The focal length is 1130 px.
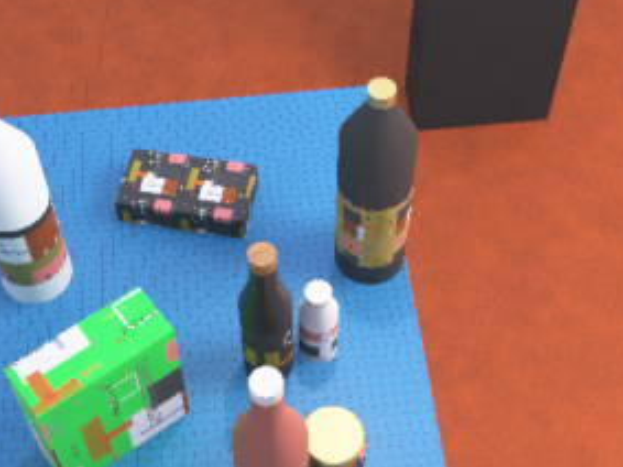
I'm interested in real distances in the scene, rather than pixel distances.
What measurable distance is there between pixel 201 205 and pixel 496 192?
3.829ft

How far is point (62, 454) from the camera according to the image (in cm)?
118.5

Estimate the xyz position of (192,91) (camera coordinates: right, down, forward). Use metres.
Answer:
(-0.278, -0.332, 2.636)

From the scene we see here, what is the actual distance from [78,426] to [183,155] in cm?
44.2

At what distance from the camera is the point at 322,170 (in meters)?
1.514

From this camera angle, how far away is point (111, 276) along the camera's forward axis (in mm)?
1417

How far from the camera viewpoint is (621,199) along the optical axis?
245.3cm

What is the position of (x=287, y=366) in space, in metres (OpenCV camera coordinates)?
(-0.028, 0.155, 1.313)

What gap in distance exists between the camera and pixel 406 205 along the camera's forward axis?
1305 millimetres

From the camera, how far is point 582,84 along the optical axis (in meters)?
2.644

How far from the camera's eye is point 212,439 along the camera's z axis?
4.229 feet

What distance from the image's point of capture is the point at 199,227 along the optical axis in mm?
1446
